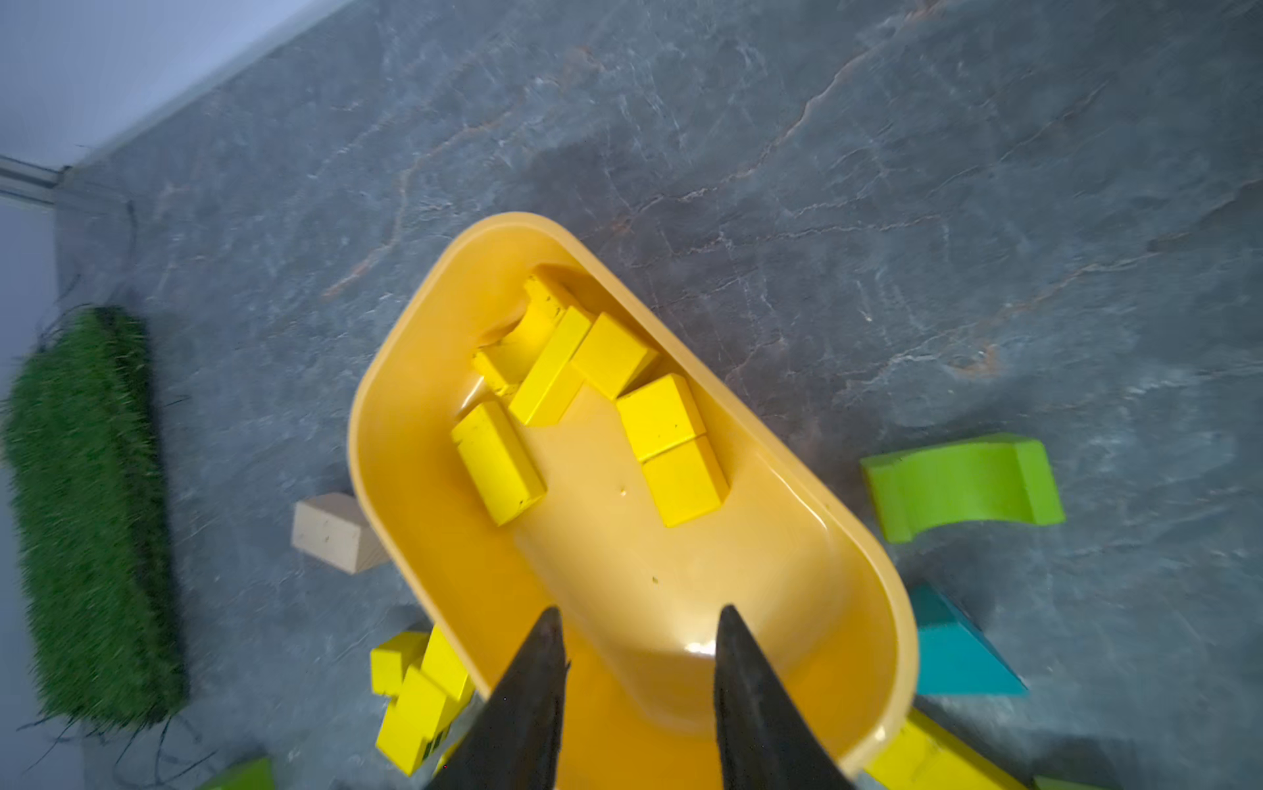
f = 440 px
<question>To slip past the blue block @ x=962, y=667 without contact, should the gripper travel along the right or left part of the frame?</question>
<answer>left</answer>
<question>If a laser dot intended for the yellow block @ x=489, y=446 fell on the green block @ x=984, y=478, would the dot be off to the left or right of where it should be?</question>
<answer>right</answer>
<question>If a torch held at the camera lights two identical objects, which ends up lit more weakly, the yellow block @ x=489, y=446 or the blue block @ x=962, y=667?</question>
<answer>the yellow block</answer>
